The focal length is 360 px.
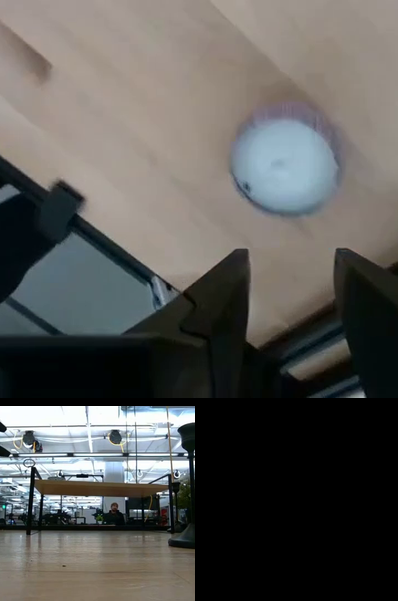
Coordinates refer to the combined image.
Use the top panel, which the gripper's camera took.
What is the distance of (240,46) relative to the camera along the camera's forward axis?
0.637ft

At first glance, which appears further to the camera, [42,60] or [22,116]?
[22,116]

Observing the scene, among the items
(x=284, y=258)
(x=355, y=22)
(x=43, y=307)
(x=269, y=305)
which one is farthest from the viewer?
(x=43, y=307)

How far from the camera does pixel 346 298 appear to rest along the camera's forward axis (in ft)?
0.29

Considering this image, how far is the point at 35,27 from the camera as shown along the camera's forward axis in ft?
0.75

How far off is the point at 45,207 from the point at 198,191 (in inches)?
4.94

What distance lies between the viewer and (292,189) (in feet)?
0.63

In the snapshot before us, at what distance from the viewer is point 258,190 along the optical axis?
0.654 ft

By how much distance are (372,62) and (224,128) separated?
0.09m

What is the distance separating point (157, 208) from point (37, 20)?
5.37 inches

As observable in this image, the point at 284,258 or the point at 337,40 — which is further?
the point at 284,258

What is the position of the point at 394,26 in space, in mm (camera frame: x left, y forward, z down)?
(-96, 164, -86)

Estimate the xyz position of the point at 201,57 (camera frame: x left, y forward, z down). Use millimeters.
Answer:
(-2, 205, -80)

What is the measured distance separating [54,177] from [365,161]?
22.3cm

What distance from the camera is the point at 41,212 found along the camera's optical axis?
0.989ft

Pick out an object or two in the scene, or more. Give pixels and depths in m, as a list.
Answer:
- white bowl (285, 165): 0.186 m

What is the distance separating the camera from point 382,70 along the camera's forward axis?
0.574ft

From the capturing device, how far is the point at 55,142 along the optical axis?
26.9 centimetres
